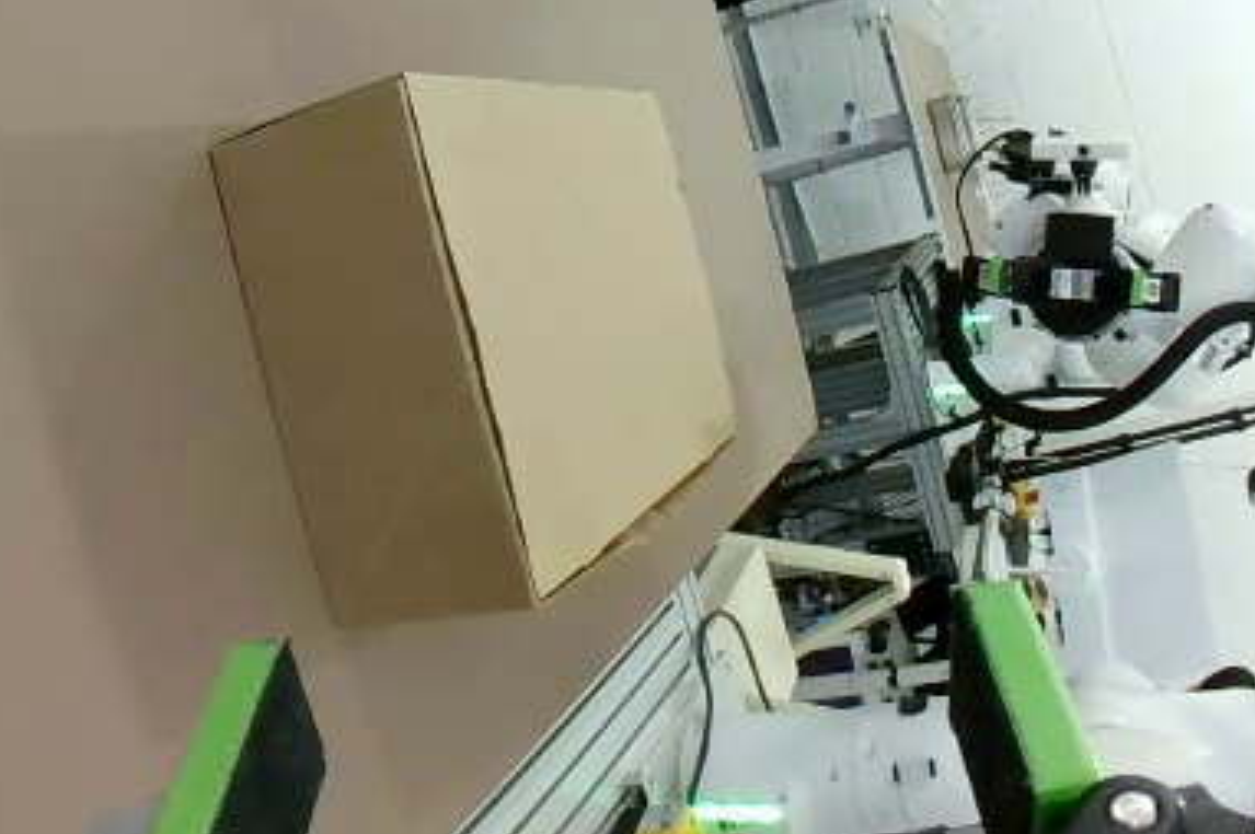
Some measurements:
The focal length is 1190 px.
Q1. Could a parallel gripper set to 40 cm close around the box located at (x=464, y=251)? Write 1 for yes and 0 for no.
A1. 1

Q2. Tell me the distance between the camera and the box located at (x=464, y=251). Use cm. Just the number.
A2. 40.2

